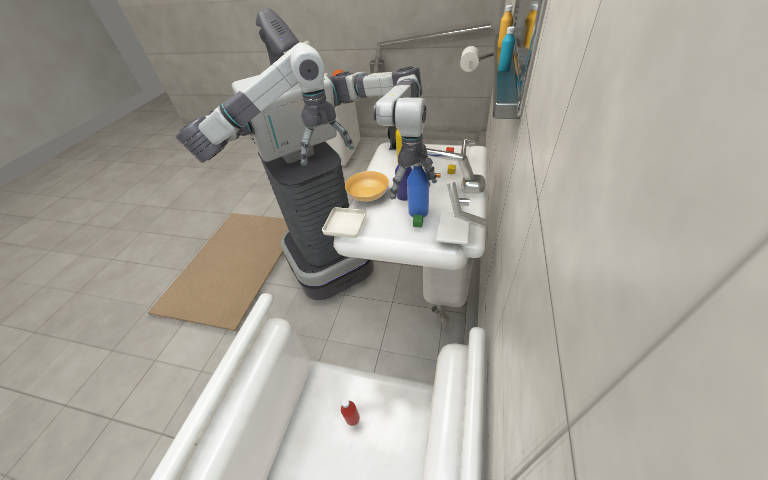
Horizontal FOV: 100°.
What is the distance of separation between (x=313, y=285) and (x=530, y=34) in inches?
58.20

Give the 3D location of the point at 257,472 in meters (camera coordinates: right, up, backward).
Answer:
(-0.465, -0.854, -1.198)

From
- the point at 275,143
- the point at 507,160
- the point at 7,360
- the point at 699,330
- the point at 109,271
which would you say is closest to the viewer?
the point at 699,330

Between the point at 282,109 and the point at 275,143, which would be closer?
the point at 282,109

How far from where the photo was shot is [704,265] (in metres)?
0.188

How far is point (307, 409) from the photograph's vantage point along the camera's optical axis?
1442mm

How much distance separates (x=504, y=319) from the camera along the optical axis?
0.865 m

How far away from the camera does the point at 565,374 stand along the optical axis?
0.386 m

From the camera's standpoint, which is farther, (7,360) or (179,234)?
(179,234)

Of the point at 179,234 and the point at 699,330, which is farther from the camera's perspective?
the point at 179,234

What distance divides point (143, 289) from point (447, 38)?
2904mm

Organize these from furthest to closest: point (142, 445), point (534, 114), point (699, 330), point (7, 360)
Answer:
point (7, 360) > point (142, 445) > point (534, 114) > point (699, 330)

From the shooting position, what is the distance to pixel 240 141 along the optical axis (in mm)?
3553

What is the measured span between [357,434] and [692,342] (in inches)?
55.68

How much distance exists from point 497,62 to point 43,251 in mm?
3403

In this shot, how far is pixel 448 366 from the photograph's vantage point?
43.15 inches

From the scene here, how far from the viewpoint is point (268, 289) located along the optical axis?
2.067 meters

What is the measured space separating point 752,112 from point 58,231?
150.19 inches

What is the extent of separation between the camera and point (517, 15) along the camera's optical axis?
134.9 centimetres

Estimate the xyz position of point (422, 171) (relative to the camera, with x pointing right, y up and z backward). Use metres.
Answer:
(0.124, 0.220, -1.050)

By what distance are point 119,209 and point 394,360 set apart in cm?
276.8

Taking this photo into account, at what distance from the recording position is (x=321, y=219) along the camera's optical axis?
161.0cm

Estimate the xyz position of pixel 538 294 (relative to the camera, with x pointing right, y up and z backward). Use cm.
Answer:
(26.0, -9.2, -54.8)
